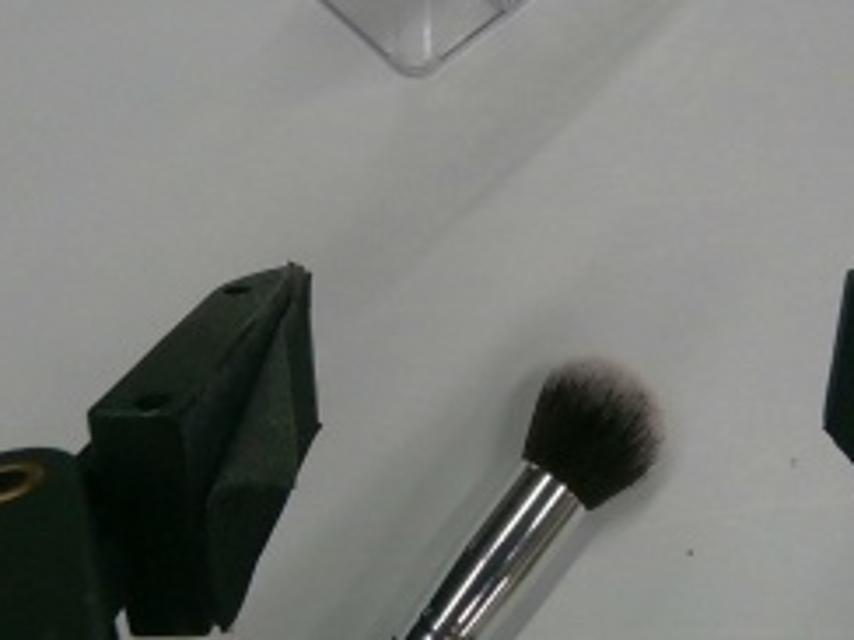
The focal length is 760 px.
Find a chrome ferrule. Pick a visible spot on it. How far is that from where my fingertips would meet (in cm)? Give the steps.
Where the fingertips would meet: pixel (561, 330), depth: about 11.4 cm
Chrome ferrule: pixel (519, 533), depth: about 17.6 cm
Ahead = object depth - fingertip depth = 17.6 - 11.4 = 6.2 cm
Right of the fingertips: about -0.4 cm
Down from the fingertips: about 5.1 cm
Total distance = sqrt(ahead^2 + right^2 + down^2) = sqrt(6.2^2 + (-0.4)^2 + 5.1^2) = 8.0 cm
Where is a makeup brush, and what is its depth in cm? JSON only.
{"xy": [593, 445], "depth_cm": 18.1}
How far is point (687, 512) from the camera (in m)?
0.199
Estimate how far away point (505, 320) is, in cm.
21.5
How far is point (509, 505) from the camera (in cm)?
17.9
